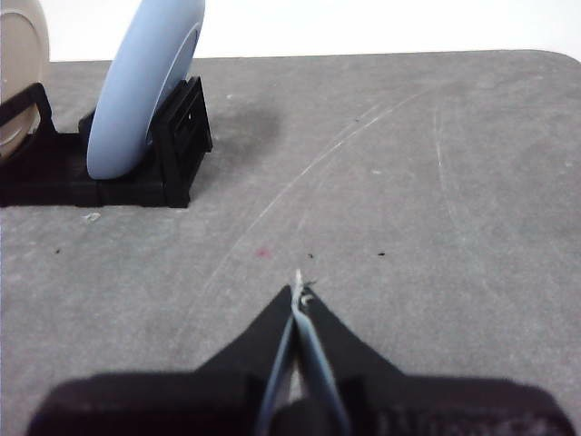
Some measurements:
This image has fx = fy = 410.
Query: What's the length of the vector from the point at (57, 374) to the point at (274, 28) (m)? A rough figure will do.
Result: Roughly 0.62 metres.
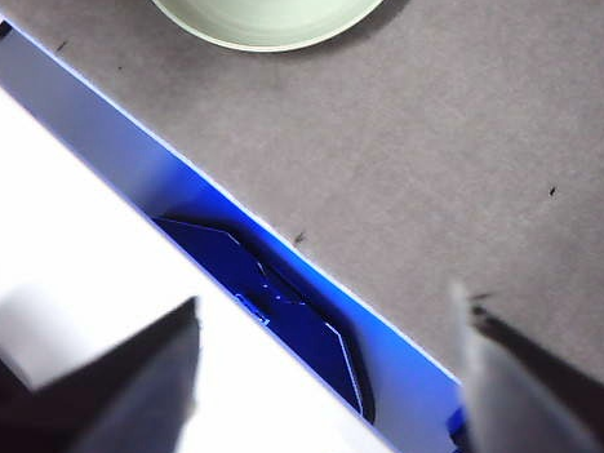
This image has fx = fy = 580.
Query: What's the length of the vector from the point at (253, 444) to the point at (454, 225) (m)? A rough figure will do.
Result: Roughly 0.18 metres.
